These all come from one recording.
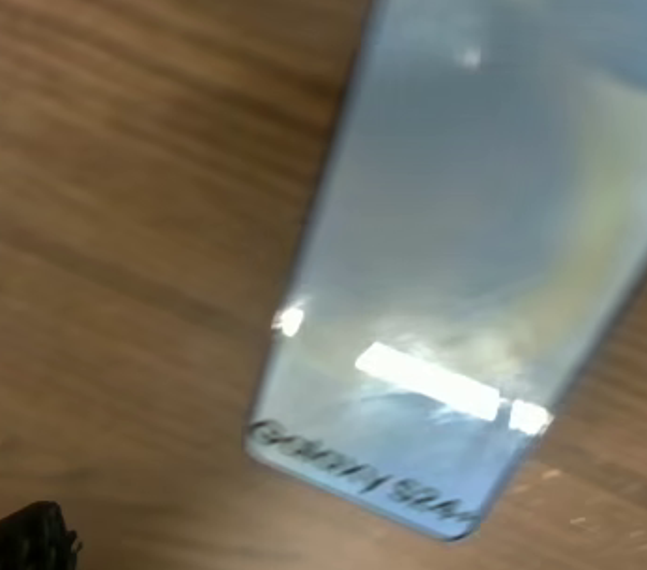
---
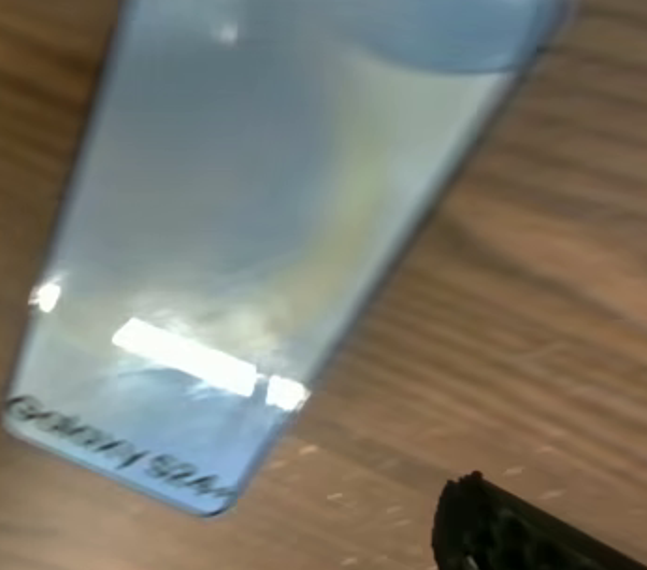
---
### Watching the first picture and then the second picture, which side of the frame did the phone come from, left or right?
right

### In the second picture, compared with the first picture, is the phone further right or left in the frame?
left

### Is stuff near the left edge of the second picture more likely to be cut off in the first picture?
no

